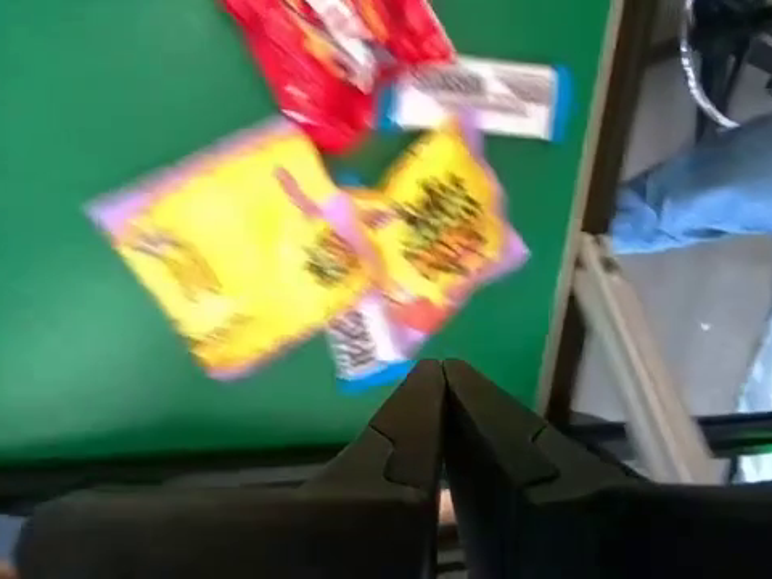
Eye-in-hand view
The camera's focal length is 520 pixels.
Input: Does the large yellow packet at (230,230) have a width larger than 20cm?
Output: No.
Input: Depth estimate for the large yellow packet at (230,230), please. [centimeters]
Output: The large yellow packet at (230,230) sits about 20.0cm away.
